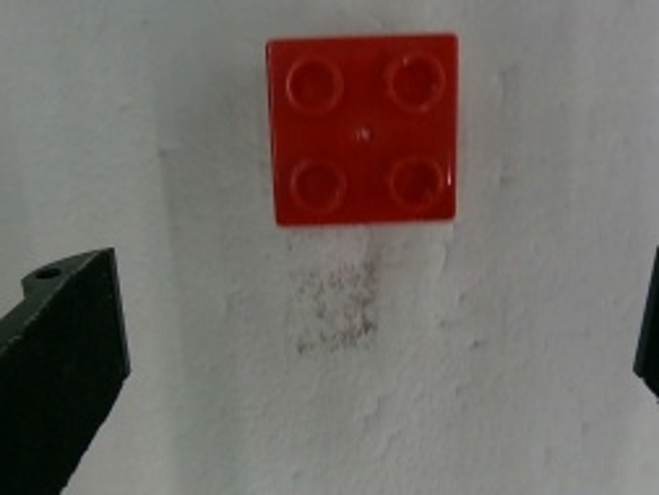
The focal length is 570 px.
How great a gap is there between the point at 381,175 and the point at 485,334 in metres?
0.071

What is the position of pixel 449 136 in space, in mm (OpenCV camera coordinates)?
(19, -18, 93)

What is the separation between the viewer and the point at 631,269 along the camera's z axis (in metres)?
0.144

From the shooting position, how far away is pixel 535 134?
5.31 inches

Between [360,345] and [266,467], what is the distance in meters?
0.045

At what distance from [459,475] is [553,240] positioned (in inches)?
2.75

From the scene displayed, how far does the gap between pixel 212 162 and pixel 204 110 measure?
0.012m

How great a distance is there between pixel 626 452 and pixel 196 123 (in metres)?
0.145

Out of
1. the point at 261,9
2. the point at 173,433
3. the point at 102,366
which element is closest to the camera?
the point at 102,366

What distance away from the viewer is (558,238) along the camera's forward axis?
141mm

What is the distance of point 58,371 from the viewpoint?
0.078m

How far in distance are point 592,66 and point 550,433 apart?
9.6 cm

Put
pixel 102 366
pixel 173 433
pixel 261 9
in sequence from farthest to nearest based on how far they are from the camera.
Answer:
pixel 173 433, pixel 261 9, pixel 102 366

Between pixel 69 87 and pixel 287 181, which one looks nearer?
pixel 287 181

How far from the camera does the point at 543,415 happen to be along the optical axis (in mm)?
154

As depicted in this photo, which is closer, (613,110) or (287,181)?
(287,181)

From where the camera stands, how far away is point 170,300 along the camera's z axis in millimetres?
143

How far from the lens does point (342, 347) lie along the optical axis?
0.147 meters

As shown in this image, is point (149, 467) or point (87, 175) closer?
point (87, 175)

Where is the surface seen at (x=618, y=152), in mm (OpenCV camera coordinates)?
(69, -23, 137)

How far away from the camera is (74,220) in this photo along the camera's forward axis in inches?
5.40

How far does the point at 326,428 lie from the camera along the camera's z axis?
6.02 inches

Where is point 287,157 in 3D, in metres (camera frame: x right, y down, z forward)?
(-0.007, -0.015, 0.092)
